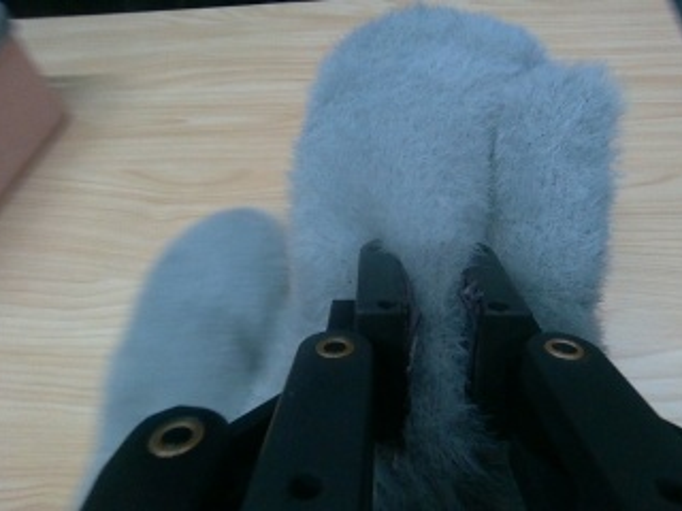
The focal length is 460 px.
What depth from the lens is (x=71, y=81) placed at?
455mm

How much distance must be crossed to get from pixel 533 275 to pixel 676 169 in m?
0.23

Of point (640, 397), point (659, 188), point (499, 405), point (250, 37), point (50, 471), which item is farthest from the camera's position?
point (250, 37)

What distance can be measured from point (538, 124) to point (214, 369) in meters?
0.17

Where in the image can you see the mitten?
(459,160)

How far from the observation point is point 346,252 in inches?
4.60

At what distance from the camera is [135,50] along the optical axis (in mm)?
475

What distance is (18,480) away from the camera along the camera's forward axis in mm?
230

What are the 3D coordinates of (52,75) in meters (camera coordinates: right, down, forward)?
(-0.278, -0.175, 0.468)

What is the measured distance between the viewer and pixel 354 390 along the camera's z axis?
0.06 m

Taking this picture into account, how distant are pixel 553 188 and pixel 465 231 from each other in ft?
0.09

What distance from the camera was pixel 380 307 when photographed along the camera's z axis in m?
0.08

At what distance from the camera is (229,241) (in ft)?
0.86

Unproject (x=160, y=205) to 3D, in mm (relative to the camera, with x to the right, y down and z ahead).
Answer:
(-123, -35, 329)

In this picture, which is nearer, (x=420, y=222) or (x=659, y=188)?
(x=420, y=222)

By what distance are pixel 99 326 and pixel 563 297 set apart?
0.848 ft

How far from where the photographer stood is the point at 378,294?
0.275 feet

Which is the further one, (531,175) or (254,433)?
(531,175)
